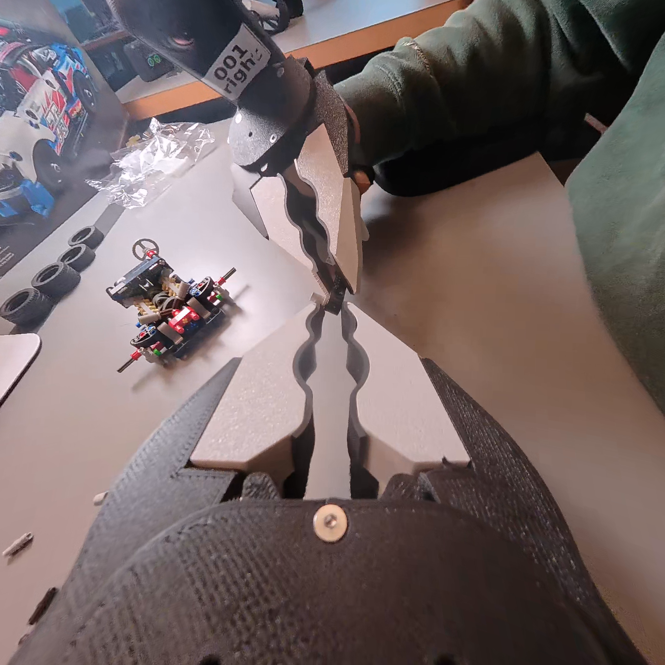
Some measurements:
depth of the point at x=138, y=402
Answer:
About 23.3 cm.
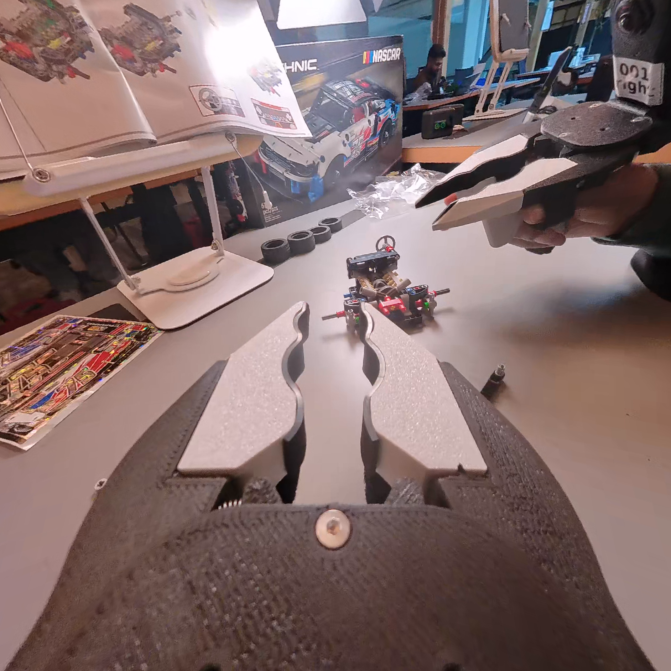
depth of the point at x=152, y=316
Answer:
About 35.8 cm.
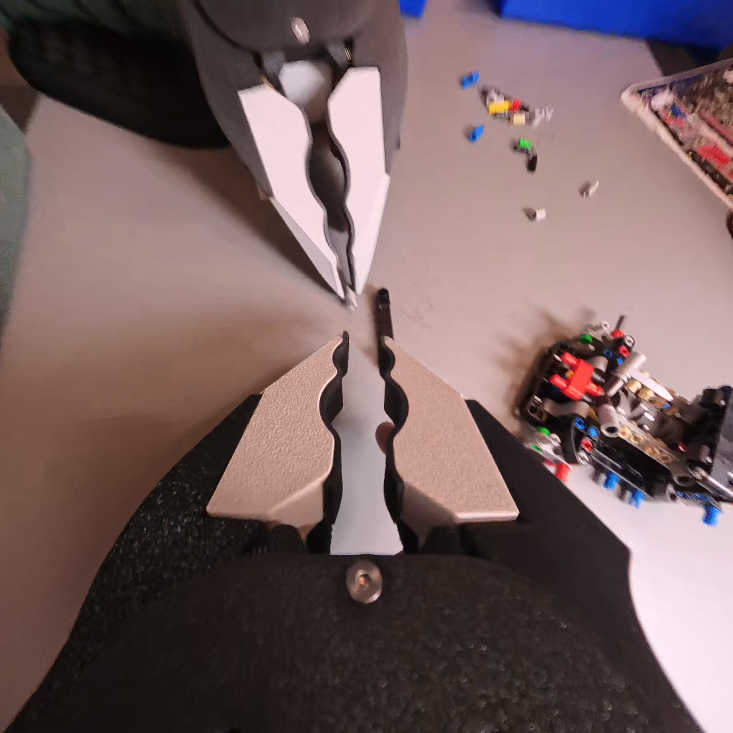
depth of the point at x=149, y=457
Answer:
About 15.8 cm.
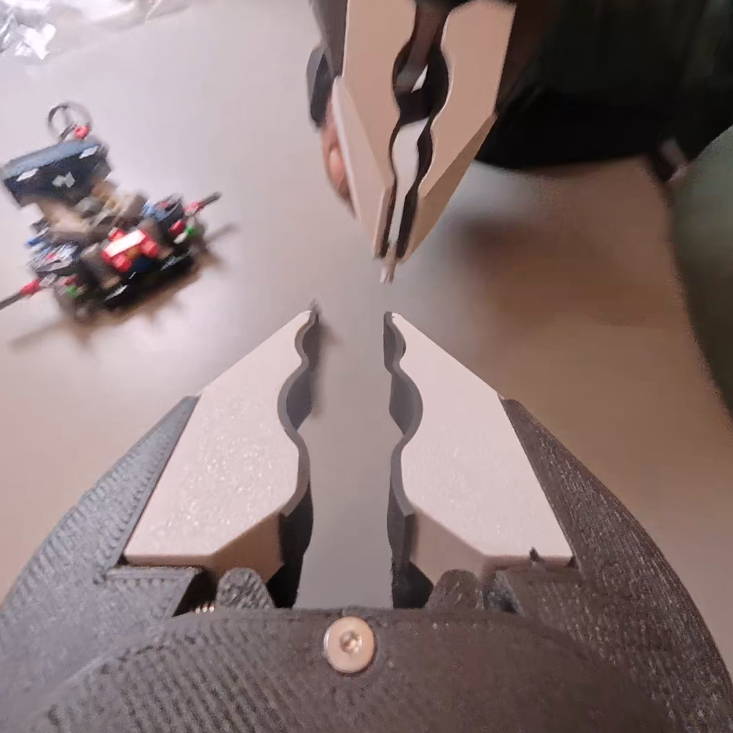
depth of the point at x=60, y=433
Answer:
About 18.4 cm.
